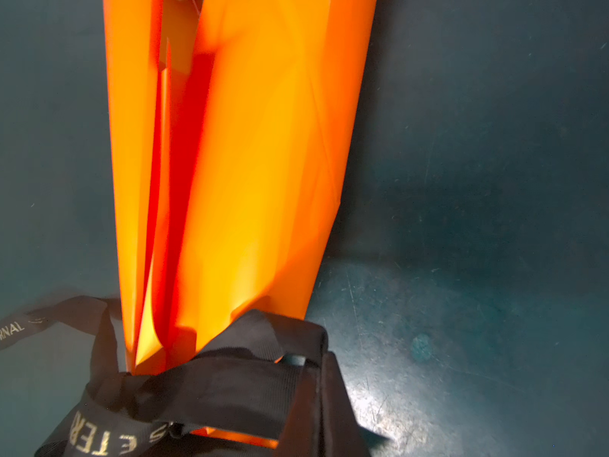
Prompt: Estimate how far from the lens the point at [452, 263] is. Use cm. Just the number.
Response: 14.5

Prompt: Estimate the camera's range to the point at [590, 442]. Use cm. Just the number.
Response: 12.2

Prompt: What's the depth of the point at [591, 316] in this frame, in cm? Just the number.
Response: 12.3

